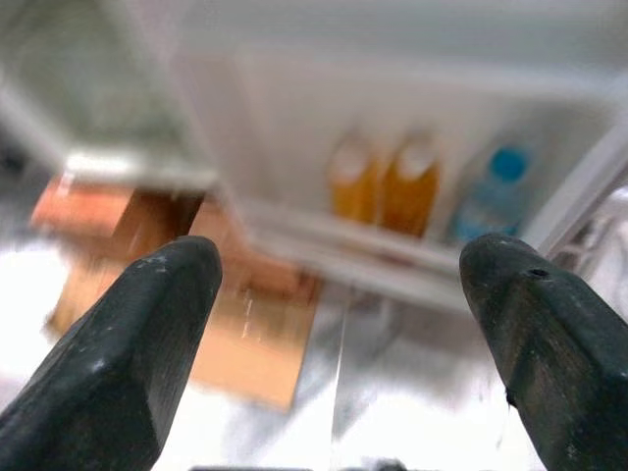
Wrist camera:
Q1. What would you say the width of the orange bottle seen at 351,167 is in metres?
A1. 0.055 m.

